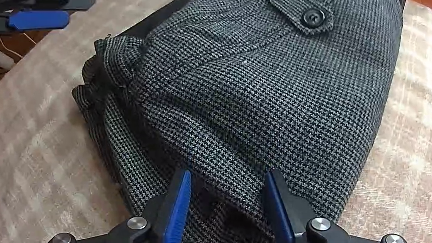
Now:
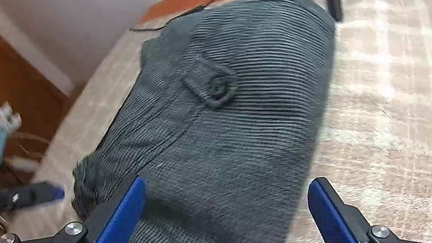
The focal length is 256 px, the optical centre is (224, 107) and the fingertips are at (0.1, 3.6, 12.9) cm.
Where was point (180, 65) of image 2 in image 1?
out of view
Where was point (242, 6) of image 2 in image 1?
out of view
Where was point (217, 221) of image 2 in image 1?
[315, 137]
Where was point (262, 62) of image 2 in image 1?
[360, 14]
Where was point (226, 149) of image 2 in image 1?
[319, 72]
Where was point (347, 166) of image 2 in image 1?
[400, 132]
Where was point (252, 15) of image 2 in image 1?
out of view
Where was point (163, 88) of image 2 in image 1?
[242, 1]
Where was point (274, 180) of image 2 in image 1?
[368, 113]
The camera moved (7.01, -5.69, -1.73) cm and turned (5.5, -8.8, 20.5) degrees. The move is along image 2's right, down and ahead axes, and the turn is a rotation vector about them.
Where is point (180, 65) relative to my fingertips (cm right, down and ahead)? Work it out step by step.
Match in image 1: out of view, so can't triangulate
Depth by eye ~ 21.5 cm
Right of the camera = (x - centre x) * depth / focal length = (180 - 224) * 21.5 / 256 = -3.7 cm
Down from the camera = (y - centre y) * depth / focal length = (65 - 107) * 21.5 / 256 = -3.5 cm
Offset = (right, down, depth) - fingertips = (-3.7, -3.5, 21.5) - (0.1, 3.6, 12.9) = (-3.8, -7.1, 8.6) cm
Would closing now pinch that exact spot? no
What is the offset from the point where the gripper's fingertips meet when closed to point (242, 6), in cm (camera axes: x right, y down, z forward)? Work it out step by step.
Match in image 1: out of view, so can't triangulate
Depth by eye ~ 19.8 cm
Right of the camera ~ 1.5 cm
Down from the camera ~ -8.3 cm
Offset = (right, down, depth) - fingertips = (1.5, -8.3, 19.8) - (0.1, 3.6, 12.9) = (1.4, -11.9, 6.9) cm
Would closing now pinch that exact spot? no
